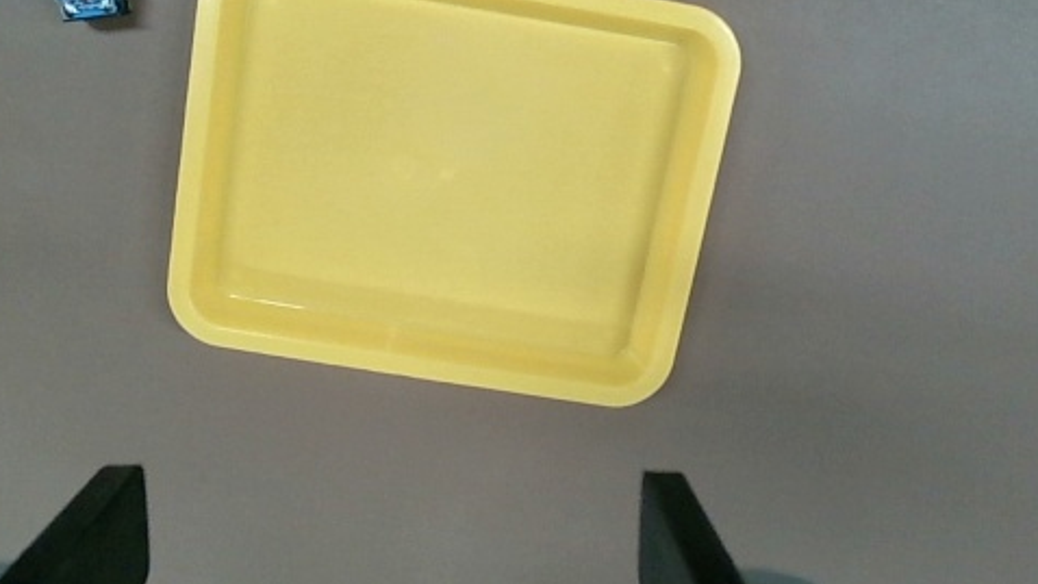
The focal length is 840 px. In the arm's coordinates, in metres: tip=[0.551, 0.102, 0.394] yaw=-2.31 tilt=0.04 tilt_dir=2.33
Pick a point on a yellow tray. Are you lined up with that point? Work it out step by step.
Yellow tray: at (446, 170)
Going straight down, the gripper lands at: (438, 180)
Error right in the picture ≈ 0.005 m
Error up in the picture ≈ 0.006 m
Picture right, in the arm's axes = (cos(yaw), sin(yaw)) = (cos(-2.31), sin(-2.31)) = (-0.674, -0.739)
Picture up, in the arm's axes = (-sin(yaw), cos(yaw)) = (0.739, -0.674)
Move = error right * picture right + error up * picture up = 0.005 * (-0.674, -0.739) + 0.006 * (0.739, -0.674) = (0.001, -0.008) m
New position = tip + move = (0.551, 0.102) + (0.001, -0.008) = (0.552, 0.094) m
Length of the move = sqrt(0.001^2 + (-0.008)^2) = 0.008 m
Lined up (within 0.02 m)? 0.008 < 0.02, so yes
